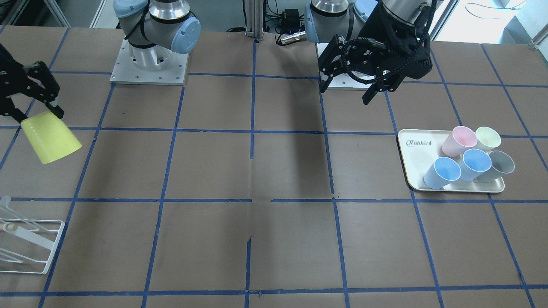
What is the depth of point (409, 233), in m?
0.826
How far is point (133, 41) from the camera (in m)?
0.980
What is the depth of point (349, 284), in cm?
75.1
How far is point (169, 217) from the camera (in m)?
0.816
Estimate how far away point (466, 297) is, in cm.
74.9
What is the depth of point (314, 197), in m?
0.866
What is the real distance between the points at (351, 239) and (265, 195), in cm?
26.6
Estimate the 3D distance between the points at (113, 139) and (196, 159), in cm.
27.5
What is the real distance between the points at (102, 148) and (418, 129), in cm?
101.4
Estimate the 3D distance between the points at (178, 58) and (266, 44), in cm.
33.9
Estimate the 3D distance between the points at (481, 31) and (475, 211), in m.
2.431
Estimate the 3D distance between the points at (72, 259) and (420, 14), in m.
0.901
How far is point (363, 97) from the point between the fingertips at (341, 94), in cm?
4.5
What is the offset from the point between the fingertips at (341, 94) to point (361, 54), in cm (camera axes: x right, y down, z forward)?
1.3, -4.6, -8.6
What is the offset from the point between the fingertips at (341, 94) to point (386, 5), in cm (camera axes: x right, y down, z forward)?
2.8, -9.1, -15.2
